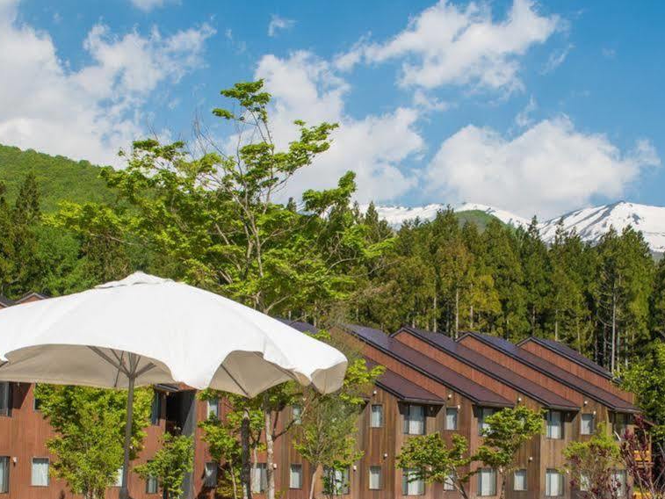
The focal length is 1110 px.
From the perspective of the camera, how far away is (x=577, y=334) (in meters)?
75.0

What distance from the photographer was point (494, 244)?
79.3m

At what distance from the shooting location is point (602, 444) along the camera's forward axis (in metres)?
37.4

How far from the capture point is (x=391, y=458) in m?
44.9

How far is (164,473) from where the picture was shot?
37.3m

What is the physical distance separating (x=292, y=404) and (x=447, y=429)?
19.7 metres

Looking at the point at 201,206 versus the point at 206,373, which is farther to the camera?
the point at 201,206

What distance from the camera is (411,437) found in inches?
1754

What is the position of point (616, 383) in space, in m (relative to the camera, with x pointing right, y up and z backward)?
(15.40, -7.27, -58.87)

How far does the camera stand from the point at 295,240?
85.0 ft

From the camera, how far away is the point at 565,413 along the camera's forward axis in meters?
52.6

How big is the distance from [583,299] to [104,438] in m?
50.4

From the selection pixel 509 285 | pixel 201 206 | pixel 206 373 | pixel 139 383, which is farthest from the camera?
pixel 509 285

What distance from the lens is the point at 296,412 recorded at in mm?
36673

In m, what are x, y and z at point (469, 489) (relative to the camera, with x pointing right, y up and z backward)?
(5.90, -10.34, -46.70)

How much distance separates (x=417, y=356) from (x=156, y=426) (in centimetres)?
1428

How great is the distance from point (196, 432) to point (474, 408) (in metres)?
13.9

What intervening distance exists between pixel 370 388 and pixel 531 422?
7710 millimetres

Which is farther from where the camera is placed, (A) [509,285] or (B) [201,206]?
(A) [509,285]

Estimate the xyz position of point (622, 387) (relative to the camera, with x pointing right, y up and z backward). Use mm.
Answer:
(15344, -7319, -57359)

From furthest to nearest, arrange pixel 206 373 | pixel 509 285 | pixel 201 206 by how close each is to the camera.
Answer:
1. pixel 509 285
2. pixel 201 206
3. pixel 206 373

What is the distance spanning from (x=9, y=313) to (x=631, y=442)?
224 inches
